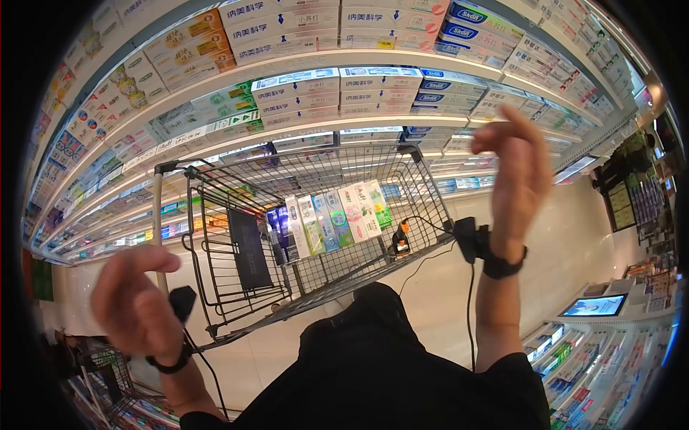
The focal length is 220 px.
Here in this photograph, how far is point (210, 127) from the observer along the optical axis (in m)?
0.506

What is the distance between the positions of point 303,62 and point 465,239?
0.446 metres

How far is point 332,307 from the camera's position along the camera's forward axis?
119.2cm

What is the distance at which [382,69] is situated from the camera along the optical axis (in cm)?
45.9

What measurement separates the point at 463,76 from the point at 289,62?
0.488m

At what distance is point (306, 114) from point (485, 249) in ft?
1.807

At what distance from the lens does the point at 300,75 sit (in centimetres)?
43.8

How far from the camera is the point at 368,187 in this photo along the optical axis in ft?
2.806

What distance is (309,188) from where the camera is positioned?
84.9 centimetres

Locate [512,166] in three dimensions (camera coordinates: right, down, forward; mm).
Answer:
(124, -44, 138)

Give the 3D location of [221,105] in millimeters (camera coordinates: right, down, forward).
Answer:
(-373, -327, 468)

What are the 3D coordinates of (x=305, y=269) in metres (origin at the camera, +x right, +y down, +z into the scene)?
(-0.205, 0.192, 0.879)

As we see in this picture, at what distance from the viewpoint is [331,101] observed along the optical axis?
52.9cm

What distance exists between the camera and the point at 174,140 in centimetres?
48.9

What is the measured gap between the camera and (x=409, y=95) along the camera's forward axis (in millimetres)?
543
